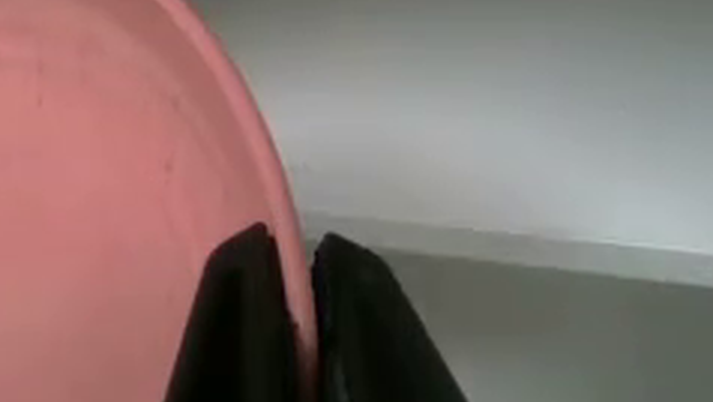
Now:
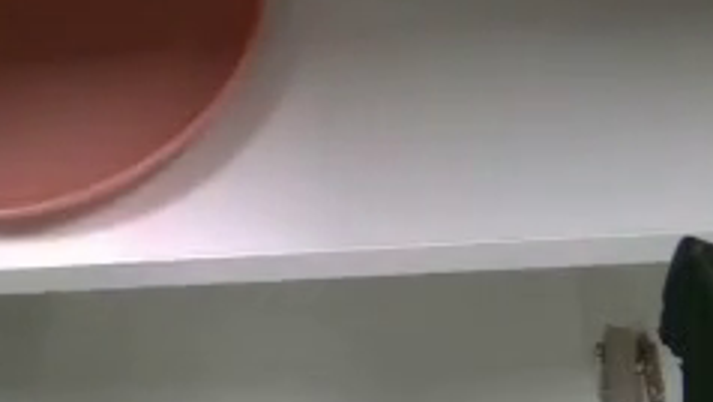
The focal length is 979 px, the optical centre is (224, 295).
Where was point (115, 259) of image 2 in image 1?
[501, 223]
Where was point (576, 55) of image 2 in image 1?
out of view
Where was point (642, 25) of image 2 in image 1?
out of view
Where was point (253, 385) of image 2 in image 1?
[568, 344]
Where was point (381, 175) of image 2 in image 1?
out of view
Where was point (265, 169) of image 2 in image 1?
out of view
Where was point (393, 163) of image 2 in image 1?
out of view
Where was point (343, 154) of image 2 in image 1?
out of view
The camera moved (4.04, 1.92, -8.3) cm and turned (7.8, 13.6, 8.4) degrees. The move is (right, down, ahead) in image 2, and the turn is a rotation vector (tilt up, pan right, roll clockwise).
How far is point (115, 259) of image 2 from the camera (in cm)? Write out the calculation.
Same point in image 1: (501, 223)
Lens distortion: small
Corrected for the turn = (501, 223) rotated by (-7.8, -13.6, -8.4) degrees = (258, 335)
Disparity in x = 258 − 115 = 143 px
Pixels from centre = 258 − 224 = 34 px
Depth = (focal length × move right − pixels from centre × move ahead) / disparity = (979 × 4.04 − 34 × (-8.3)) / 143 = (3955.16 − (-282.2)) / 143 = 4237.36 / 143 = 29.6 cm
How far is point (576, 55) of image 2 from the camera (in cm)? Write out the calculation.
Same point in image 1: out of view, so can't triangulate
Depth by eye ≈ 29.5 cm
